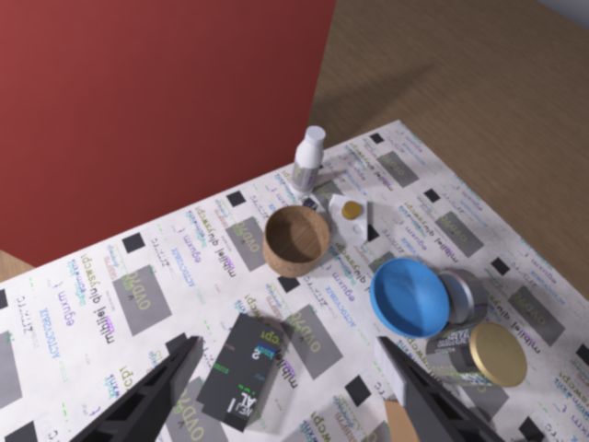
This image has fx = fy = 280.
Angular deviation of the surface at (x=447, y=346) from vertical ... 0 degrees
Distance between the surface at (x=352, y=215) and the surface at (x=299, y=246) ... 4.3in
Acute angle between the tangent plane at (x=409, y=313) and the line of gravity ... 89 degrees
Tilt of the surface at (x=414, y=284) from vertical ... 38 degrees
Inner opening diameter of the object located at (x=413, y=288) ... 4.7in
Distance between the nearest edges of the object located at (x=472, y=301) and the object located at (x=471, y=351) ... 0.3in
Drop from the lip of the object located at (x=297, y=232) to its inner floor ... 2.4in
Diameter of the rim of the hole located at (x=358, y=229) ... 0.8in
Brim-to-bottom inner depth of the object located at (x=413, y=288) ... 2.0in
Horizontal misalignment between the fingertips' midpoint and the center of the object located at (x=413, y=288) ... 9.4in
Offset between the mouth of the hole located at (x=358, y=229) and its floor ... 0.2in
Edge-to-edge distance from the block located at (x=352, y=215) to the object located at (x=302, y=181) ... 1.7in
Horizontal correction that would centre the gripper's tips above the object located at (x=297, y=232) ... 7.3in
